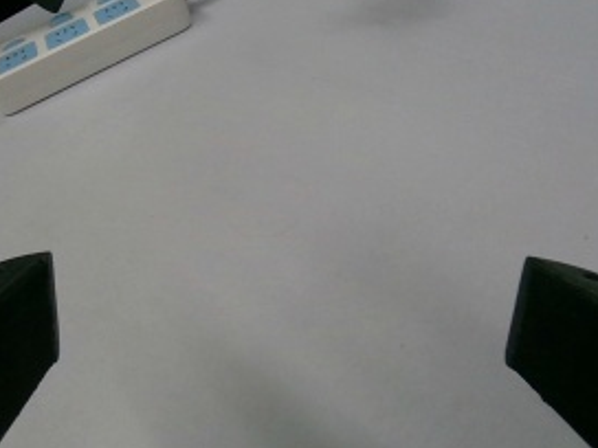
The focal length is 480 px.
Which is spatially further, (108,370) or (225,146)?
(225,146)

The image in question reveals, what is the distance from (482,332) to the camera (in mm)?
166

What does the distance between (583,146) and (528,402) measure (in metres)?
0.113

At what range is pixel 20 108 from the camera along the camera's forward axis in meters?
0.334

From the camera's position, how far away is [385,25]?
0.298 metres

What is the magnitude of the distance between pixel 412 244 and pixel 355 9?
19.3 cm

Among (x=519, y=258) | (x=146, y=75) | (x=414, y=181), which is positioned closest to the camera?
(x=519, y=258)

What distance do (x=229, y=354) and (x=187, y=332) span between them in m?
0.021

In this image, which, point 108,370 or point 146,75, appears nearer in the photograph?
point 108,370

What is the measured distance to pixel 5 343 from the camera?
0.229 feet

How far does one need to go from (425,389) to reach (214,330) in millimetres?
78

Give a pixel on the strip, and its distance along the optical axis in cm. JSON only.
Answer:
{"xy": [84, 38], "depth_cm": 32.7}

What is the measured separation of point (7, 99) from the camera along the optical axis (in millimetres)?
326

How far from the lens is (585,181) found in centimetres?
19.7

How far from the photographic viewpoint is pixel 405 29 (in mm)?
290

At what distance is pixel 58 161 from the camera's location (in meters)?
0.283

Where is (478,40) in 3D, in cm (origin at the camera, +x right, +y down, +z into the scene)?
(9.3, -9.7, 26.9)

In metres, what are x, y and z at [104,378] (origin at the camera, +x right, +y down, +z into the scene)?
(-0.077, 0.061, 0.179)
